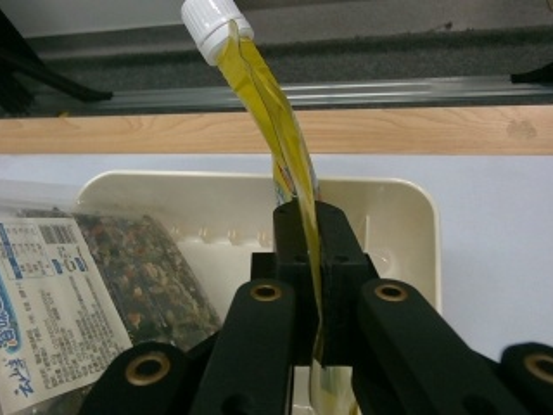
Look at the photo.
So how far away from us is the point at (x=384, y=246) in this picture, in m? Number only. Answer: 0.282
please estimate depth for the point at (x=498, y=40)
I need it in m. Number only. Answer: 1.170
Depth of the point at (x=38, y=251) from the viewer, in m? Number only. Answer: 0.185
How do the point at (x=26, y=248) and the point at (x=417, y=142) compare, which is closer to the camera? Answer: point at (x=26, y=248)
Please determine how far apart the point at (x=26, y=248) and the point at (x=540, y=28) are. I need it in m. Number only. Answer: 1.477
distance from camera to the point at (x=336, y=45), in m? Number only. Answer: 1.275
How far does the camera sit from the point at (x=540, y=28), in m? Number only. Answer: 1.164
